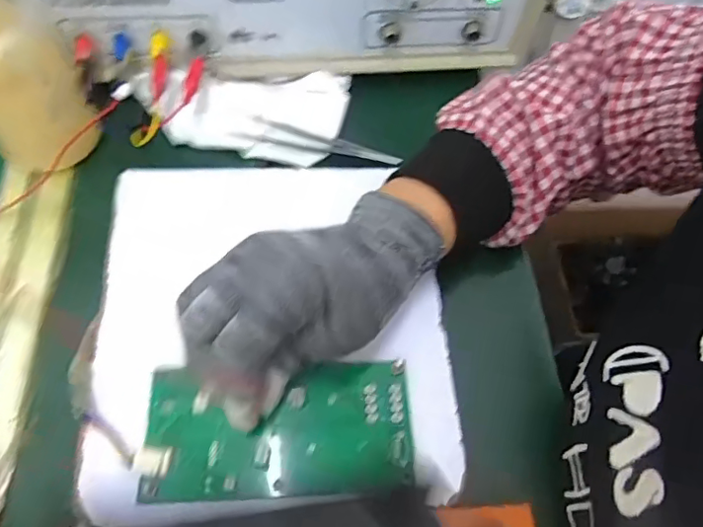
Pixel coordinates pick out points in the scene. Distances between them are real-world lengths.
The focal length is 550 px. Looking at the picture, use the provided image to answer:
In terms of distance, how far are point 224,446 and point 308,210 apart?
0.519 feet

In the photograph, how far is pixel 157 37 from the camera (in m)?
0.374

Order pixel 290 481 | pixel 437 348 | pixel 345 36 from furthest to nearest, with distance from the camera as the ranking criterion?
1. pixel 345 36
2. pixel 437 348
3. pixel 290 481

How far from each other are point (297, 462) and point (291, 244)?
0.112 metres

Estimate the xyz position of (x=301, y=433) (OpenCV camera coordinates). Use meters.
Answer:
(-0.026, 0.087, 0.285)

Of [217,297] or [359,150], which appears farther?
[359,150]

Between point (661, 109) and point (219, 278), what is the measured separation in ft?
0.809

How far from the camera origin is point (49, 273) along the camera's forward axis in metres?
0.339

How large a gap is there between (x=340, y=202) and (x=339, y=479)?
173mm

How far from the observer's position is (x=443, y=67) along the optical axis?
1.349 ft

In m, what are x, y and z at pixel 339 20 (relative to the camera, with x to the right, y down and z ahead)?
(-0.009, -0.180, 0.409)

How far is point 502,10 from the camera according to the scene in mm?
385

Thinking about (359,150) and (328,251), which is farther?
(359,150)

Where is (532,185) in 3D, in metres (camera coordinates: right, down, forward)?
(0.109, -0.047, 0.334)

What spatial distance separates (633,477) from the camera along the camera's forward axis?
0.228 m

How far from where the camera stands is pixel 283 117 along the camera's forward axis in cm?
38.8

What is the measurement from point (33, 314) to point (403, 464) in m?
0.229

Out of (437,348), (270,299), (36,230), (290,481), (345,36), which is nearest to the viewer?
(270,299)

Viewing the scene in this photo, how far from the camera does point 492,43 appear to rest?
0.408 meters

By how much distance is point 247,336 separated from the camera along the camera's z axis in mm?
247

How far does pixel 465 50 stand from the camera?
410 millimetres

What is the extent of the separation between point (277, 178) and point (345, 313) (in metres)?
0.135

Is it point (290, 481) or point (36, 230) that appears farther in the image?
point (36, 230)
